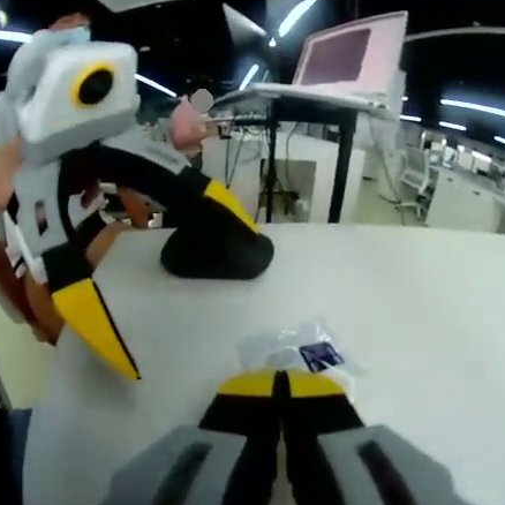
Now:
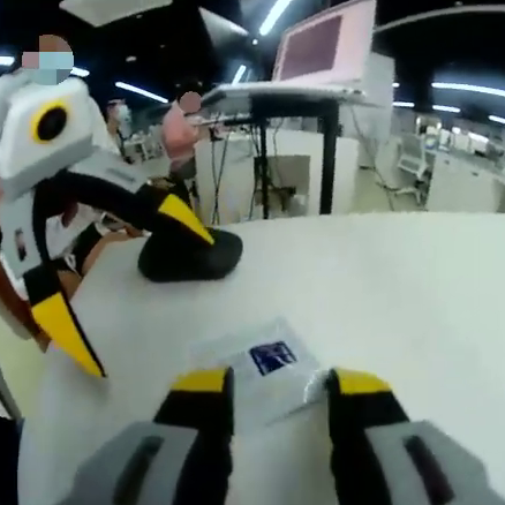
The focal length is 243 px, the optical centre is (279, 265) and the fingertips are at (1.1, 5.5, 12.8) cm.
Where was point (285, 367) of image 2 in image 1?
[331, 368]
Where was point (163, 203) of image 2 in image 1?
[207, 188]
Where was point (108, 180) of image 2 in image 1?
[148, 158]
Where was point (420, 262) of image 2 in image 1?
[437, 276]
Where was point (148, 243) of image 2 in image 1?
[173, 236]
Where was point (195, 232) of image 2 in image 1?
[244, 223]
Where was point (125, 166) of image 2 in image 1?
[165, 146]
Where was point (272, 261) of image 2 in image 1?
[303, 264]
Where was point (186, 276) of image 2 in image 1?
[213, 273]
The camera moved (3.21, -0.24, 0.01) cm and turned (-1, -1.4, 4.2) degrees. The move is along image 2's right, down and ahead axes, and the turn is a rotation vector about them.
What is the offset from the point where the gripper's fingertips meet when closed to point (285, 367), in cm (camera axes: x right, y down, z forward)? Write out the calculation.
Match in image 1: (331, 368)
Lens distortion: small
Without the rotation = (331, 368) rotated by (1, 1.4, -4.2) degrees = (344, 359)
Parallax in x = 344 - 285 = 59 px
Pixels from centre = 344 - 279 = 65 px
Depth = (focal length * move right - pixels from centre * move ahead) / parallax = (243 * 3.21 - 65 * 0.01) / 59 = (780.03 - 0.65) / 59 = 779.38 / 59 = 13.2 cm
Right of the camera: about 0.4 cm
Down from the camera: about 5.9 cm
Offset = (right, down, depth) - fingertips = (0.4, 5.9, 13.2) - (1.1, 5.5, 12.8) = (-0.7, 0.4, 0.4) cm
Between the fingers? yes
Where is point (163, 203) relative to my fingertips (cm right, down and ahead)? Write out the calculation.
Match in image 1: (207, 188)
Lens distortion: too large to triangulate
Depth: about 15.4 cm
Right of the camera: about -8.2 cm
Down from the camera: about -4.4 cm
Offset = (right, down, depth) - fingertips = (-8.2, -4.4, 15.4) - (1.1, 5.5, 12.8) = (-9.3, -9.9, 2.6) cm
Between the fingers? no
